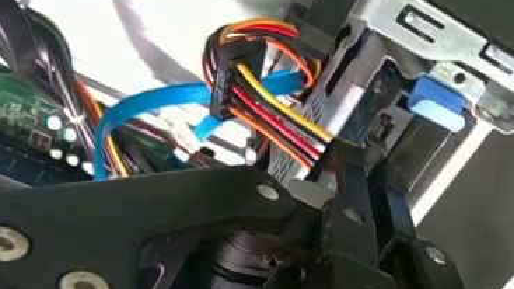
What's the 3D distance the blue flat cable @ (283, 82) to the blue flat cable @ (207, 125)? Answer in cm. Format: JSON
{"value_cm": 5.6}
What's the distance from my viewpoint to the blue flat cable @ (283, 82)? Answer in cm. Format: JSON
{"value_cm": 21.1}
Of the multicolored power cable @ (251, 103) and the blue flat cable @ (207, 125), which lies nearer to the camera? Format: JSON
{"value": "multicolored power cable"}
